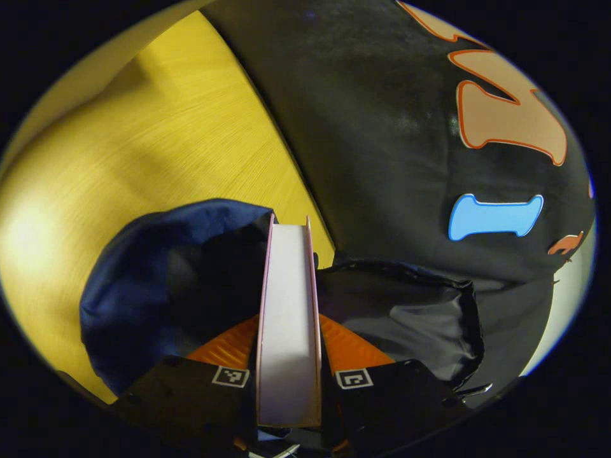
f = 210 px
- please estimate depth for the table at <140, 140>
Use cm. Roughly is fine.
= 15
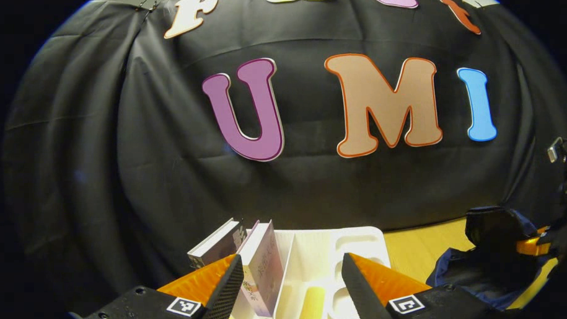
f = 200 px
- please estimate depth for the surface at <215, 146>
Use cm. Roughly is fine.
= 58
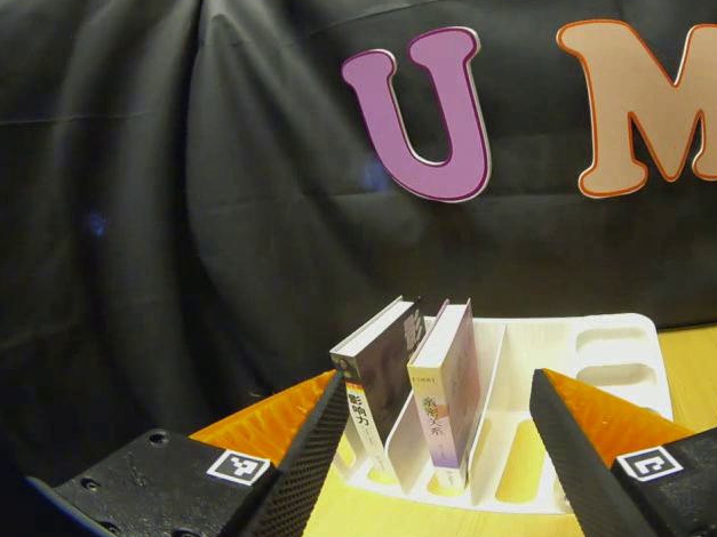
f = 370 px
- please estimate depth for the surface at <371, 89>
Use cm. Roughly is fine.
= 54
